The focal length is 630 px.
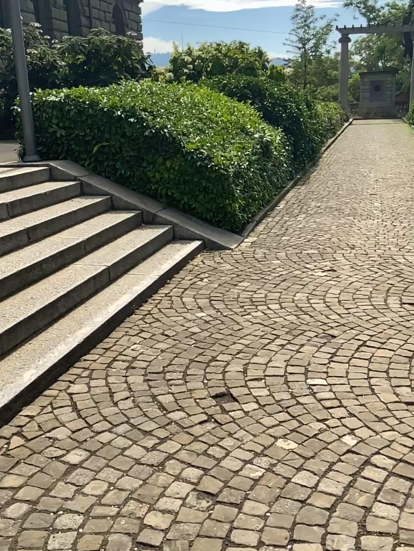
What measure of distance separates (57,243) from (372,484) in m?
3.36

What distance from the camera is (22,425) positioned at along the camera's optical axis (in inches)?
115

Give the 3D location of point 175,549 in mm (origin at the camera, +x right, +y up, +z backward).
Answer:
(-107, -930, -2104)

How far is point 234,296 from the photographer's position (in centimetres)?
489

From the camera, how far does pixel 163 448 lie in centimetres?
273

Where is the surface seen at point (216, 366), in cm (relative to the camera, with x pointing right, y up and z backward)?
(5, -52, -356)

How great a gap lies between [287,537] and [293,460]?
49 centimetres

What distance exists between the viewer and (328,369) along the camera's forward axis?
3458 mm

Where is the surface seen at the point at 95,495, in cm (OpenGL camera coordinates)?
(-43, -86, -241)

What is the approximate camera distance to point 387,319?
4.25m

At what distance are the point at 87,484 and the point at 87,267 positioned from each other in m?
2.55

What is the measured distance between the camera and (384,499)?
2315mm

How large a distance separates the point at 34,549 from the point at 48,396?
3.72 feet

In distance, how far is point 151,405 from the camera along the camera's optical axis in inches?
123

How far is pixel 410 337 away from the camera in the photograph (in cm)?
389

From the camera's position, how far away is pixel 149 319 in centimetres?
431
